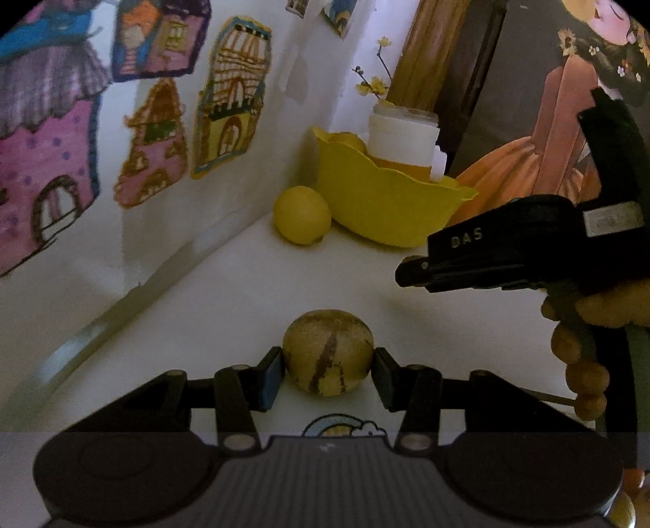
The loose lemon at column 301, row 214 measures 56 mm across.
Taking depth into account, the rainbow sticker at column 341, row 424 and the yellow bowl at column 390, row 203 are 218 mm apart.
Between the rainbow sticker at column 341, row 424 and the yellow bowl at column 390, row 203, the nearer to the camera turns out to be the rainbow sticker.
